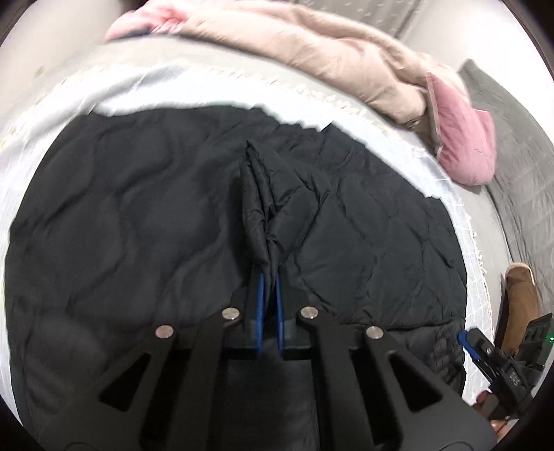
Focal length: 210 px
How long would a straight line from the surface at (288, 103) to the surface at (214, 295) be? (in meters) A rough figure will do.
0.33 meters
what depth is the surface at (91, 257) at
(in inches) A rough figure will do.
4 inches
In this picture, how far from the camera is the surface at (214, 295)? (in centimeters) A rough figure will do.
12 centimeters
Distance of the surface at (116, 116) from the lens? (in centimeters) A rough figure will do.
17 centimeters
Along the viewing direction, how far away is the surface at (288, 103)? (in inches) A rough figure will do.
13 inches
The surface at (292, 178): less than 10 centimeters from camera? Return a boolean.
false
